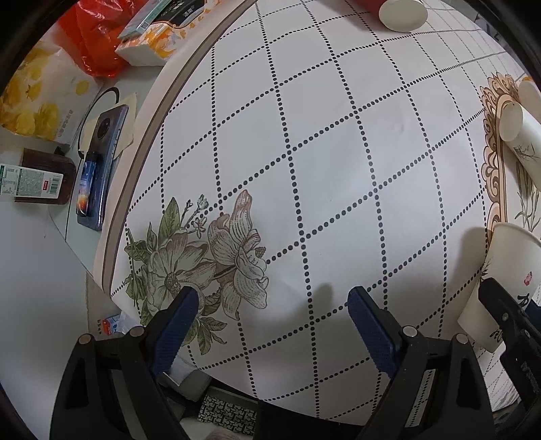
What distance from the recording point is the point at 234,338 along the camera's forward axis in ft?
0.512

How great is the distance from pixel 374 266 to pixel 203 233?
0.433 feet

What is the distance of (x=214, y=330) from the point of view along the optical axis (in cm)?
16.0

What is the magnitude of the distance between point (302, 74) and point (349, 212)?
0.411 ft

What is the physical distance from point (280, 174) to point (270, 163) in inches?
0.44

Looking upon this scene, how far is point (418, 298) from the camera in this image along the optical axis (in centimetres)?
12.7

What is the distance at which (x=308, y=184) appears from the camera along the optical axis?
0.143m

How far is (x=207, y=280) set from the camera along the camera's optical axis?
0.160 meters

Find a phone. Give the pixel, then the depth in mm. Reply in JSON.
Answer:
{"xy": [98, 166], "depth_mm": 181}

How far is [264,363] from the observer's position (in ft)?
0.497

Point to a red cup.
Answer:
(399,10)

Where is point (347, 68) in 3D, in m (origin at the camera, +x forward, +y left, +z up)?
(0.133, -0.067, 0.142)

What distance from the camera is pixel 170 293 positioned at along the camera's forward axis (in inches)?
6.61

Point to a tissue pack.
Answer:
[152, 47]

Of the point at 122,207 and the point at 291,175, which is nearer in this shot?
the point at 291,175

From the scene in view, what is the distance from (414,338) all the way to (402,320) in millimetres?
89

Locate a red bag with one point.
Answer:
(91, 40)

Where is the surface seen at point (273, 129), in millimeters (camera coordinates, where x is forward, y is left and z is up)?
(147, -1, 78)

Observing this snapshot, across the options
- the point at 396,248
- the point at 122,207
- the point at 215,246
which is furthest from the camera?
the point at 122,207

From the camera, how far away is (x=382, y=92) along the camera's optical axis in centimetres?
12.8

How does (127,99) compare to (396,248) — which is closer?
(396,248)
